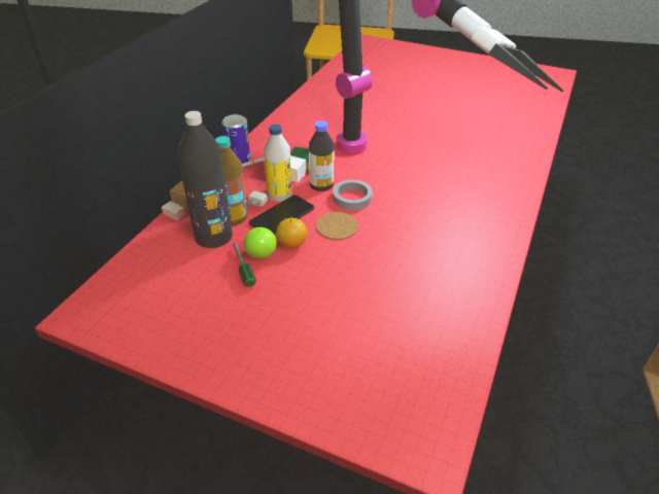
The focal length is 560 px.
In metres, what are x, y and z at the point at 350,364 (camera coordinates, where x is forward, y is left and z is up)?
(1.026, -0.039, -0.217)

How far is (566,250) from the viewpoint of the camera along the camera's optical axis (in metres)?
2.398

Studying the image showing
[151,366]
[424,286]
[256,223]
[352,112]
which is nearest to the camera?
[151,366]

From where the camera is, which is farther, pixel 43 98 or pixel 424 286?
pixel 43 98

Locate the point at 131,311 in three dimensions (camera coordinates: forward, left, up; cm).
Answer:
(112.1, 39.9, -12.9)

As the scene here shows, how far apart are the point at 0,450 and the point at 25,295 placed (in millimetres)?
593

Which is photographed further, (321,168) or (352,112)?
(352,112)

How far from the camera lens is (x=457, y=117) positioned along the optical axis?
5.691 ft

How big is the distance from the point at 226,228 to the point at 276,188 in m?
0.190

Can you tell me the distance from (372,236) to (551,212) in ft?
5.264

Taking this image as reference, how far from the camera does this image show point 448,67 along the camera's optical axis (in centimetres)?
201.8

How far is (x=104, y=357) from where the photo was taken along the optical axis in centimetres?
103.7

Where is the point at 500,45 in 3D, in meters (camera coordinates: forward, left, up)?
(1.042, -0.321, 0.376)

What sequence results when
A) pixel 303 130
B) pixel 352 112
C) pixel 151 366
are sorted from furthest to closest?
pixel 303 130 → pixel 352 112 → pixel 151 366

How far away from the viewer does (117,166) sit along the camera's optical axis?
1.622 m

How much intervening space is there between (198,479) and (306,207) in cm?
88.1

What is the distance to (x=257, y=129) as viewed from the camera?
167.4 cm

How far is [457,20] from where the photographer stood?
1.121 metres

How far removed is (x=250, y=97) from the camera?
221.1cm

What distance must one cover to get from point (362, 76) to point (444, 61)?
741 millimetres

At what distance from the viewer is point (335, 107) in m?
1.780

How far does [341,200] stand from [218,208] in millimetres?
315
